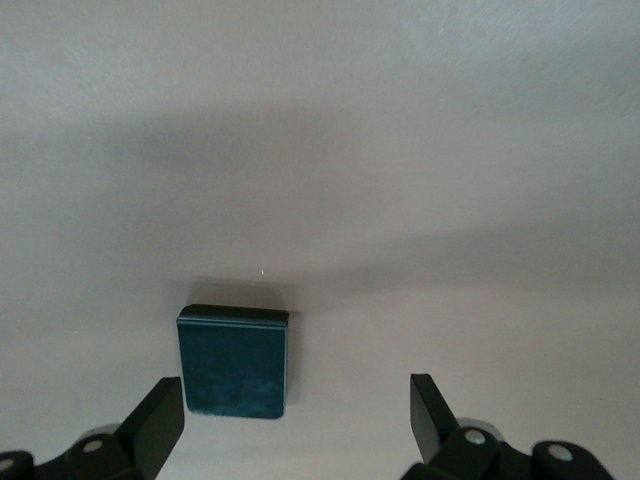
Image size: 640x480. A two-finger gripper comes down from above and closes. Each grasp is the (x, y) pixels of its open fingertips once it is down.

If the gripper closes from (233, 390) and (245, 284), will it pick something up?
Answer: No

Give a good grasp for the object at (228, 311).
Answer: [[175, 355], [303, 362]]

